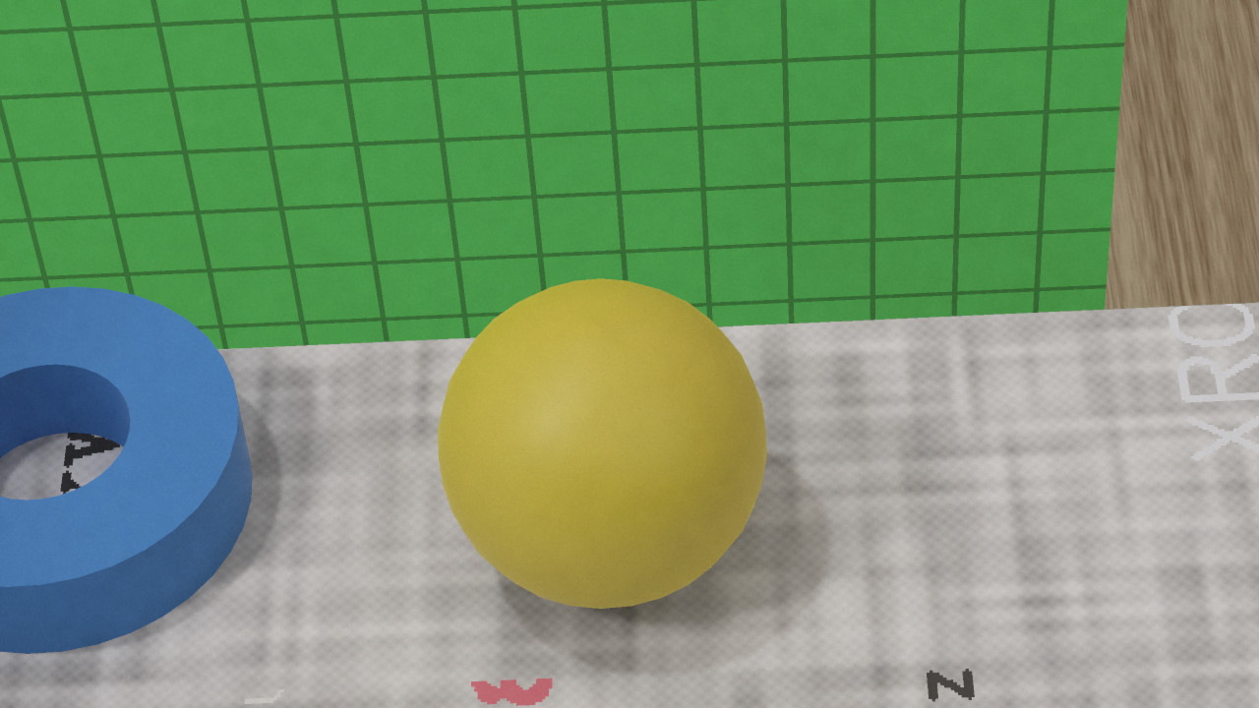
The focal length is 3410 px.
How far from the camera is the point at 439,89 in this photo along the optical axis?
107.8 centimetres

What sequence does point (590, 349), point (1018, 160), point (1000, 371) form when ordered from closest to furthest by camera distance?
point (590, 349)
point (1000, 371)
point (1018, 160)

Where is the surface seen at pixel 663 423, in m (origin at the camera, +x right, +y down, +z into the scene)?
(0.006, 0.011, 0.563)

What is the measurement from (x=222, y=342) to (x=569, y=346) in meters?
0.612

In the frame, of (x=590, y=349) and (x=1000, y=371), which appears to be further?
(x=1000, y=371)

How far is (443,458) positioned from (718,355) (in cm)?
5.0

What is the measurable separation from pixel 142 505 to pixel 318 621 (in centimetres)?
3.7

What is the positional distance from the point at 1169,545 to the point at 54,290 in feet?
0.687

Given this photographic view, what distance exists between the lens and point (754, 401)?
0.580 metres

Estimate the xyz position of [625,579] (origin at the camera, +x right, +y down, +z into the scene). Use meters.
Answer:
(-0.001, 0.038, 0.572)

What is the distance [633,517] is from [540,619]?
0.044 meters

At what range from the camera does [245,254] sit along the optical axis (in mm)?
1132

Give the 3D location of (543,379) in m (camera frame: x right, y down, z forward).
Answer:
(-0.014, 0.004, 0.565)

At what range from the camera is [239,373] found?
643mm

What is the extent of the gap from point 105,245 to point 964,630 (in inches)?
23.19

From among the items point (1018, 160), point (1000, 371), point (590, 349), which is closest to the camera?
point (590, 349)

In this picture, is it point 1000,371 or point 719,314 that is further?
point 719,314

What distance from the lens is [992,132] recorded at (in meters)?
1.095

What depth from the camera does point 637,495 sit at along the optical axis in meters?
0.562

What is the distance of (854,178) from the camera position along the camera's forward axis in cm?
111.0

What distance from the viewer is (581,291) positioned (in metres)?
0.578

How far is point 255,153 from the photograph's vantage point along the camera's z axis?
1.098 m
